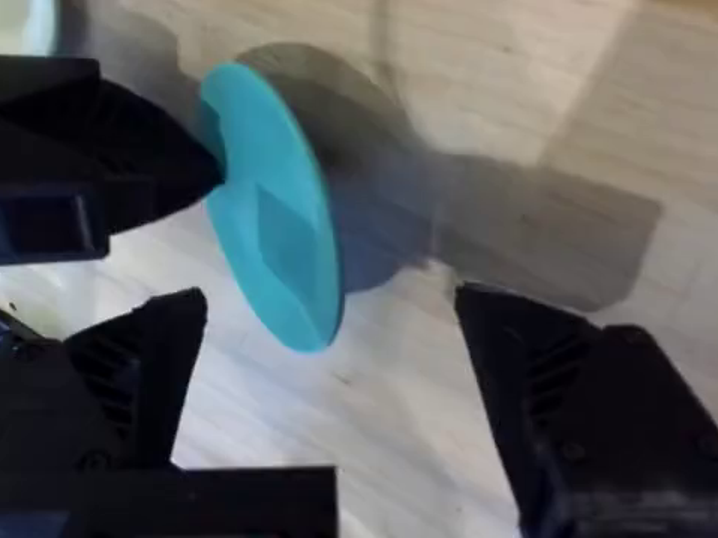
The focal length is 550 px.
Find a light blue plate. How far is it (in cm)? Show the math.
Pixel: (269, 207)
Edge pixels: (242, 66), (295, 350)
Size in pixels = sqrt((295 - 242)^2 + (350 - 66)^2) = 289 px
Actual size ≈ 11.1 cm
Distance = focal length * actual size / size in pixels = 550 * 11.1 / 289 = 21.1 cm
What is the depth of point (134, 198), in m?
0.205
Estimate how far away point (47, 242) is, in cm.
19.4
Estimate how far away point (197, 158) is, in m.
0.229
